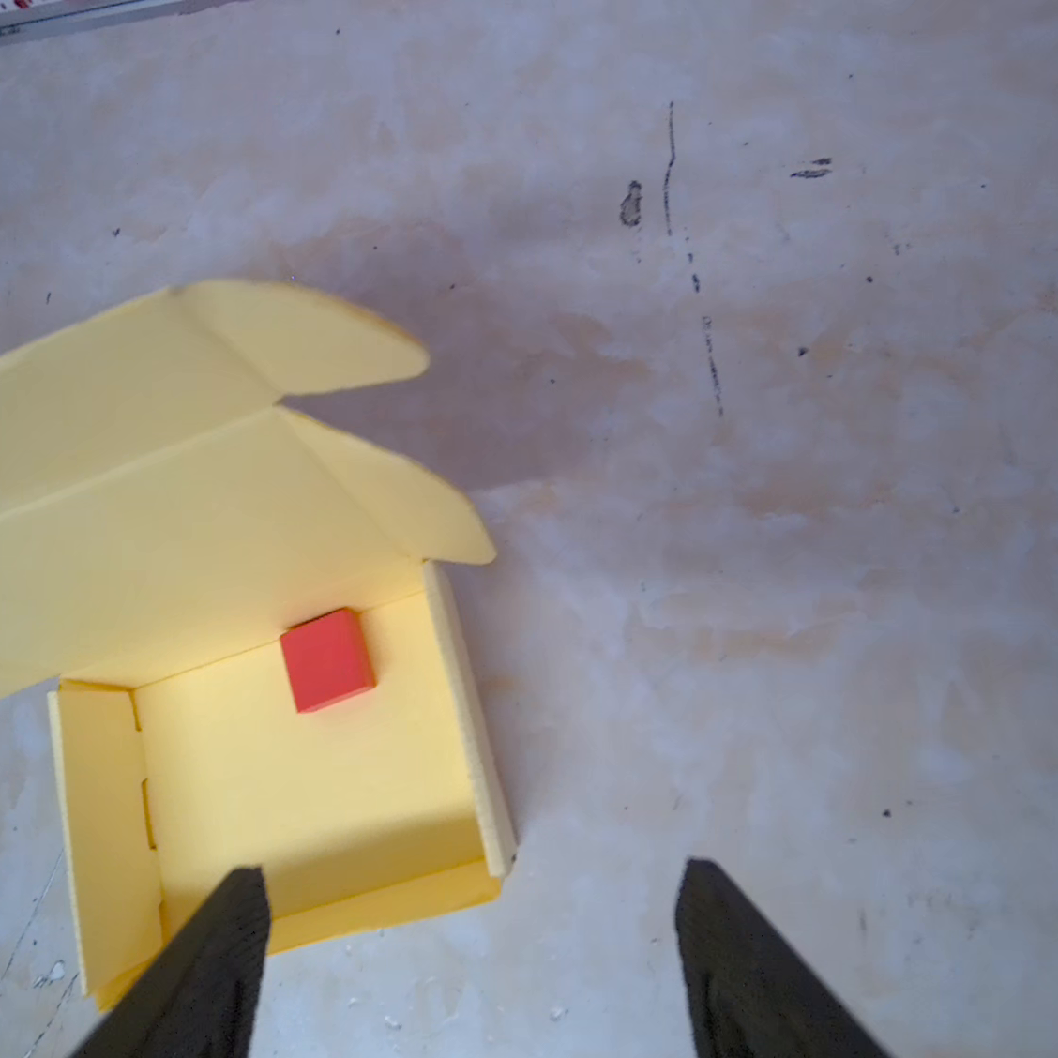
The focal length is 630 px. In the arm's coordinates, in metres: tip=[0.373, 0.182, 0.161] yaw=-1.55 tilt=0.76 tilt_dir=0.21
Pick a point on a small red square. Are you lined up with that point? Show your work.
Small red square: pixel (324, 646)
Going straight down, the gripper lands at: (528, 807)
Offset right in the picture ≈ -0.076 m
Offset up in the picture ≈ 0.056 m
Picture right, in the arm's axes = (cos(yaw), sin(yaw)) = (cos(-1.55), sin(-1.55)) = (0.021, -1.000)
Picture up, in the arm's axes = (-sin(yaw), cos(yaw)) = (1.000, 0.021)
Move = offset right × picture right + offset up × picture up = -0.076 × (0.021, -1.000) + 0.056 × (1.000, 0.021) = (0.054, 0.077) m
Target = tip + move = (0.373, 0.182) + (0.054, 0.077) = (0.427, 0.259) m
Distance to move = √(0.054² + 0.077²) = 0.094 m
Lined up (within 0.02 m)? 0.094 ≥ 0.02, so no
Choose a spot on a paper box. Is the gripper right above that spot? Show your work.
Paper box: pixel (86, 518)
Going straight down, the gripper lands at: (528, 807)
Offset right in the picture ≈ -0.091 m
Offset up in the picture ≈ 0.069 m
Picture right, in the arm's axes = (cos(yaw), sin(yaw)) = (cos(-1.55), sin(-1.55)) = (0.021, -1.000)
Picture up, in the arm's axes = (-sin(yaw), cos(yaw)) = (1.000, 0.021)
Move = offset right × picture right + offset up × picture up = -0.091 × (0.021, -1.000) + 0.069 × (1.000, 0.021) = (0.067, 0.092) m
Target = tip + move = (0.373, 0.182) + (0.067, 0.092) = (0.440, 0.274) m
Distance to move = √(0.067² + 0.092²) = 0.114 m
Lined up (within 0.02 m)? 0.114 ≥ 0.02, so no
